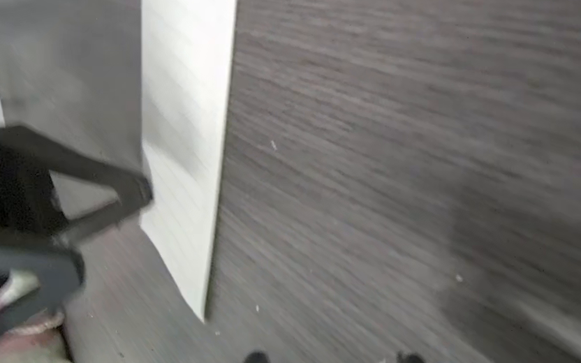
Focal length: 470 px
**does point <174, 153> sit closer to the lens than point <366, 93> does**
no

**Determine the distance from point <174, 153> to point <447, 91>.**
14.1 cm

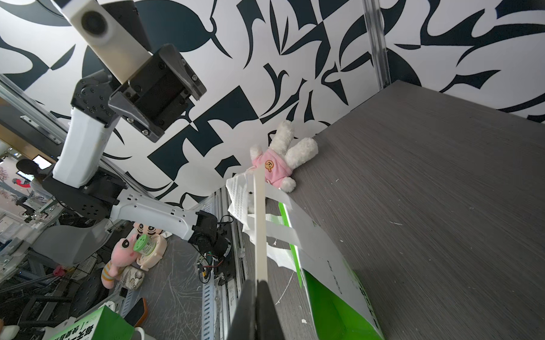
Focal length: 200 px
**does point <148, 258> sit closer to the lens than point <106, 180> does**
no

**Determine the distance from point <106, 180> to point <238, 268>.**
39.3 cm

